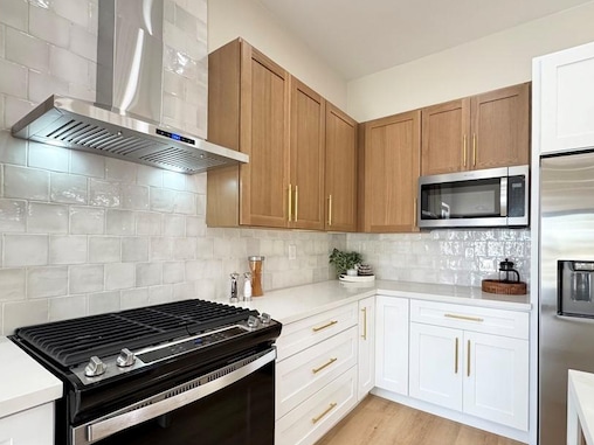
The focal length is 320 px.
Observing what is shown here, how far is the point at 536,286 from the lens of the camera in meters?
1.74

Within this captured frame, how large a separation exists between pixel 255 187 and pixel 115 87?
2.52 ft

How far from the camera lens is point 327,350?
6.25 feet

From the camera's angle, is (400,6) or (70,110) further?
(400,6)

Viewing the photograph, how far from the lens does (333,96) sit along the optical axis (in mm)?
3238

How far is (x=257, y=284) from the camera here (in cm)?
217

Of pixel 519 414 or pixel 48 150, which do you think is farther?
pixel 519 414

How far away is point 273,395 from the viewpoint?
1436 millimetres

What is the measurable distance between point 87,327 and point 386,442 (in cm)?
181

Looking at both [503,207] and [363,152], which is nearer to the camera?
[503,207]

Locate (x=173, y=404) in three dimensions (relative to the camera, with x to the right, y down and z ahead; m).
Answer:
(-0.40, 0.60, 1.05)

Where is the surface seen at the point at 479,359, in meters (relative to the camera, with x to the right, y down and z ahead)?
(1.22, 0.91, 1.96)

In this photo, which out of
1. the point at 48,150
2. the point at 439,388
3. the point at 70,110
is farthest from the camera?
the point at 439,388

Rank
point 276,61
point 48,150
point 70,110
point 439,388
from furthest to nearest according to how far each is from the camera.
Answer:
point 276,61 > point 439,388 > point 48,150 > point 70,110

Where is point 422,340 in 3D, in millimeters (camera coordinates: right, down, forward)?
(922, 864, 2201)

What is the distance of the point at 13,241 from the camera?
133cm

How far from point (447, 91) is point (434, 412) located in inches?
104

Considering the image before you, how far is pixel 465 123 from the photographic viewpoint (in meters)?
2.37

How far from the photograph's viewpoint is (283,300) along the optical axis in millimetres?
2035

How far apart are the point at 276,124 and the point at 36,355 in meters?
1.59

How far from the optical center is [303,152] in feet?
7.46

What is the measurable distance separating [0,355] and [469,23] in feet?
10.8

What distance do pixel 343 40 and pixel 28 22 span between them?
2.12m
